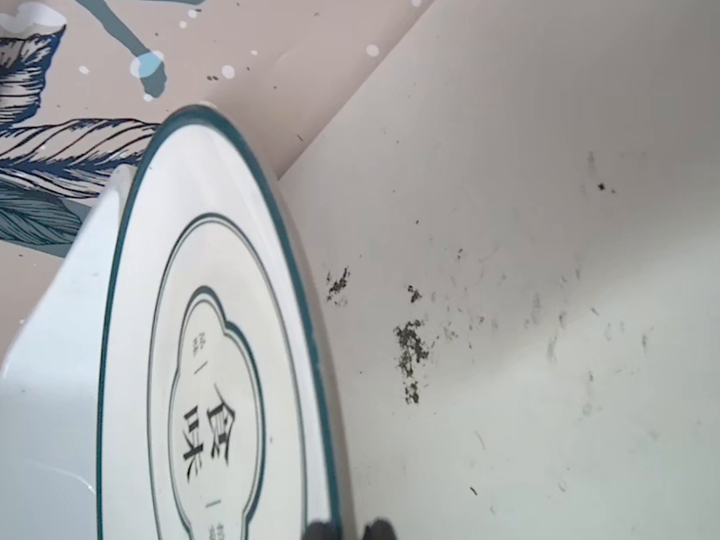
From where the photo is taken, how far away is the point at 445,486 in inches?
12.56

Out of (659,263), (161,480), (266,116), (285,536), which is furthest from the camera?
(266,116)

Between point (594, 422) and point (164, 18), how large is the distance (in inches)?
14.67

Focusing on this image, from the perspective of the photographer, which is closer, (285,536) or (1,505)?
(285,536)

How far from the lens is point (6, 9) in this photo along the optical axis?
0.387 metres

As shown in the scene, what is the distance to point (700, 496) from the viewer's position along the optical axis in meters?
0.230

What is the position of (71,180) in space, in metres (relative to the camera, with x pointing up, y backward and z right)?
(0.078, -0.520, -0.263)

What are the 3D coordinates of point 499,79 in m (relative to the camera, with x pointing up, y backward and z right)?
(0.111, -0.351, 0.085)

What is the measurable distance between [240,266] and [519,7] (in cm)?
28.4

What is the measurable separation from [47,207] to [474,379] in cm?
43.6

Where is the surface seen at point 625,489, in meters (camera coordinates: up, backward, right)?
(-0.084, -0.250, 0.109)

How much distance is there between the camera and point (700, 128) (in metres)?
0.254

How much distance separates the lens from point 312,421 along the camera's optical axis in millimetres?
104

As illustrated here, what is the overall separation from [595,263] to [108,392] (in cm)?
21.9

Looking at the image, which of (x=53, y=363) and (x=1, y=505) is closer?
(x=1, y=505)

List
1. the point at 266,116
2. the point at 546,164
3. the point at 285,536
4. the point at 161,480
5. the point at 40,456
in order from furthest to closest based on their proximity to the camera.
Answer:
1. the point at 40,456
2. the point at 266,116
3. the point at 546,164
4. the point at 161,480
5. the point at 285,536

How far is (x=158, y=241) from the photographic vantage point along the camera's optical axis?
182 millimetres

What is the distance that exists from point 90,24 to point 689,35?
1.256ft

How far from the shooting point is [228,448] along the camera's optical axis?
0.509 feet

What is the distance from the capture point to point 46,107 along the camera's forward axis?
0.456m

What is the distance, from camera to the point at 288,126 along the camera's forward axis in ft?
1.670

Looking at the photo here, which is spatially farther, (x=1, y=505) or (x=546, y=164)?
(x=1, y=505)

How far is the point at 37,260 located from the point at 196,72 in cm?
28.6
